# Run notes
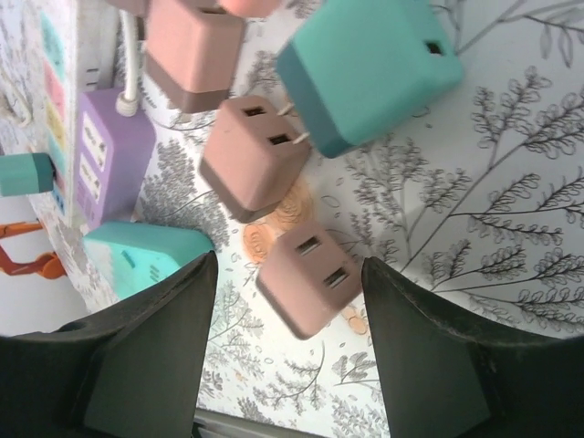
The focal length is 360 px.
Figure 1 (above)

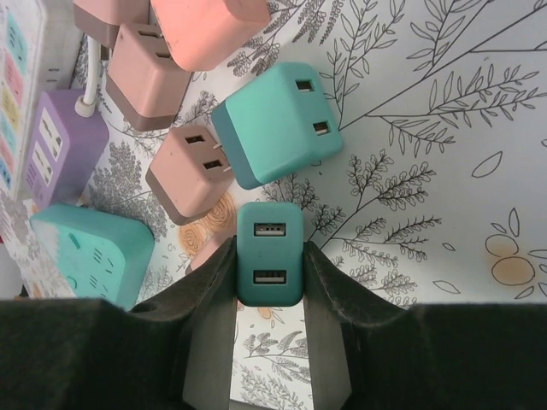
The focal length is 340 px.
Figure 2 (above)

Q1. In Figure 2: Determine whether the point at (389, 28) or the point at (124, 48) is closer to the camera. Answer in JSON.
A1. {"value": "point at (389, 28)"}

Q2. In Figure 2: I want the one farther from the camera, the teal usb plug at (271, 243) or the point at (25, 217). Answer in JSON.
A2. {"value": "point at (25, 217)"}

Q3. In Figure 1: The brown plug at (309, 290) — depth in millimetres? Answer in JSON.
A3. {"value_mm": 146}

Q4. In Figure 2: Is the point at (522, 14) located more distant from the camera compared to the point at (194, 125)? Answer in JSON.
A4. {"value": false}

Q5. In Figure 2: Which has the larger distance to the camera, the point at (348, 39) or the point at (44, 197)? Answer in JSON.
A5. {"value": "point at (44, 197)"}

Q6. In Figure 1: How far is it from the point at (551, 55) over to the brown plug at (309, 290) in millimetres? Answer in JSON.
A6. {"value_mm": 108}

